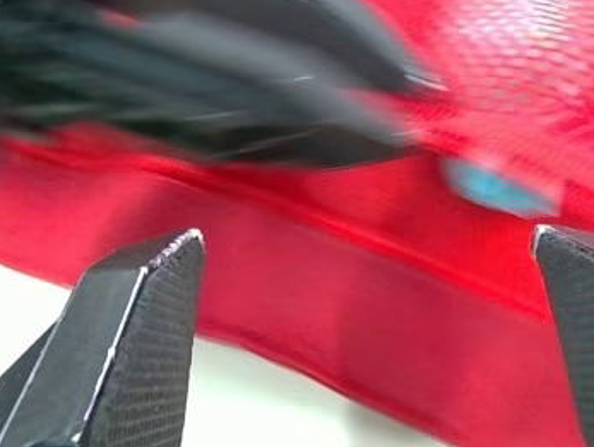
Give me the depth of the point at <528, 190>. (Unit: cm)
The camera is 14.2 cm from the point at <528, 190>.
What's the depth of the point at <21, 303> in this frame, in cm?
17.1 cm.
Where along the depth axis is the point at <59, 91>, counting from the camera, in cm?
11.7 cm from the camera.
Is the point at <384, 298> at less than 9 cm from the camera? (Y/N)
N
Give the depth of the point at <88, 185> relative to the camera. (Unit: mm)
I'd estimate 178 mm.
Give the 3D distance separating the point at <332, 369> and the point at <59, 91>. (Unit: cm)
About 8.3 cm, straight-line.
